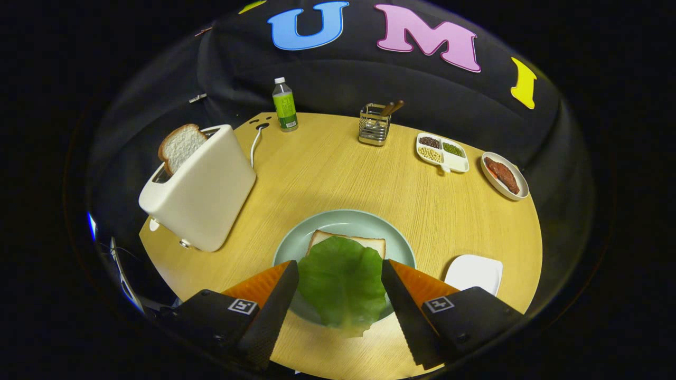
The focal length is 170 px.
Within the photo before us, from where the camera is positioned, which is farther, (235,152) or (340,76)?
(340,76)

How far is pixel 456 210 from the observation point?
1.006 feet

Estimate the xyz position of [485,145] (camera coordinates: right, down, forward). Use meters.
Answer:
(0.605, -0.253, 0.521)

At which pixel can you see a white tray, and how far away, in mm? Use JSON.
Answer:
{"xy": [473, 273], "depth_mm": 206}

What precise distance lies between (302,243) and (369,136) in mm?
357

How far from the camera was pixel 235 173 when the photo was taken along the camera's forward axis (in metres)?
0.276

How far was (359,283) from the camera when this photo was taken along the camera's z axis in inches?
6.39

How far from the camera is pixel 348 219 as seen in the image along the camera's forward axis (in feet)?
0.905

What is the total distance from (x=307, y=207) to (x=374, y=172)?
0.569ft

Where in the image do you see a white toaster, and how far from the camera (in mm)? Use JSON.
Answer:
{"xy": [203, 187], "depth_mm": 198}

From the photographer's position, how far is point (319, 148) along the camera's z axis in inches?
17.80

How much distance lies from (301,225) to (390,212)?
0.159 metres

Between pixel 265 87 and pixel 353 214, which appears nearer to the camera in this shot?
pixel 353 214

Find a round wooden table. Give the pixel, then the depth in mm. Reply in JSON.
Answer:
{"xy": [338, 174], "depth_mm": 378}

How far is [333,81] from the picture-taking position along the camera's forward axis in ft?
1.680

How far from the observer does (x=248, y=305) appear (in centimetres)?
6.3

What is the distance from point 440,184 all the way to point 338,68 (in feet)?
1.857

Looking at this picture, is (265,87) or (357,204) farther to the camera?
(265,87)

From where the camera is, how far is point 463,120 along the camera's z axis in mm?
479

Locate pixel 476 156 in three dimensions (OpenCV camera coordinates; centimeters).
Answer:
(46.1, -16.1, 45.6)

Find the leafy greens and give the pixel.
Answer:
[342,283]

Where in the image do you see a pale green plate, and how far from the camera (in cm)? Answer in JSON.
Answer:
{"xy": [343, 221], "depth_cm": 27.6}
